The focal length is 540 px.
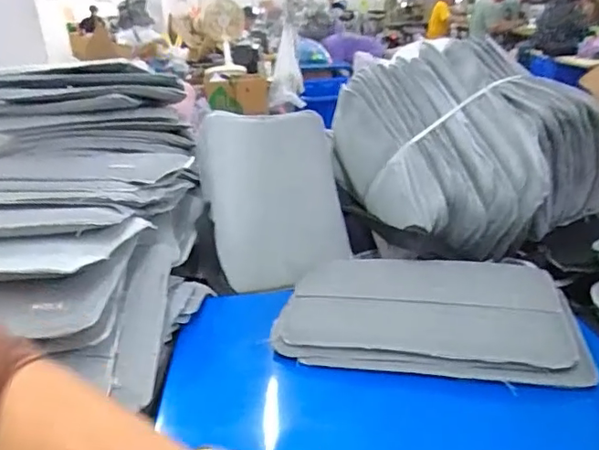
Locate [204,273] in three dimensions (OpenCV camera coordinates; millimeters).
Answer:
(-170, 87, 964)

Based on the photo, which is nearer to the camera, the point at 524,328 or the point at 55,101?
the point at 524,328

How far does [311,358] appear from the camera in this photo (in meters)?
0.67

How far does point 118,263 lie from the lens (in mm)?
656

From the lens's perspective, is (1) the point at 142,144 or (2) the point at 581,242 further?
(1) the point at 142,144

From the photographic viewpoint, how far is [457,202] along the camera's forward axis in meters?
0.86

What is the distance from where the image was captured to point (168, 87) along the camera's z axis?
1.04 meters

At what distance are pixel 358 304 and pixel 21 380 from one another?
474mm

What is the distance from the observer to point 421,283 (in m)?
0.77

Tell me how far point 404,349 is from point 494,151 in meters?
0.38

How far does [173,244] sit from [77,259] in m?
0.19

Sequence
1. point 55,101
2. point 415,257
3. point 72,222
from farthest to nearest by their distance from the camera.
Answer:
point 55,101
point 415,257
point 72,222

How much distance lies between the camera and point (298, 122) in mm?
1093

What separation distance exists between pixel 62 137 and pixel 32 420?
33.98 inches

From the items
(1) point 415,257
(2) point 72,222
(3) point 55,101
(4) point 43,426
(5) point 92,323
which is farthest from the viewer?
(3) point 55,101

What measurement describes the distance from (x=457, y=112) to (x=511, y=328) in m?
0.39

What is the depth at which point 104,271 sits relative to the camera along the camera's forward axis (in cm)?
64.3

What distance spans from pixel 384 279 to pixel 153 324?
0.33m

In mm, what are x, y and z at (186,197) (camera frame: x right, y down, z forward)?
(-216, -53, 1031)

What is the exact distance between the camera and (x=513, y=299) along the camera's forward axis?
70.9 cm

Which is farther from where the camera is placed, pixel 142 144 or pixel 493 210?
pixel 142 144

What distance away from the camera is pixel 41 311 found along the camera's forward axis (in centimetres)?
56.6

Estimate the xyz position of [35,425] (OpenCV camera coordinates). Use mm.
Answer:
(-144, 109, 294)
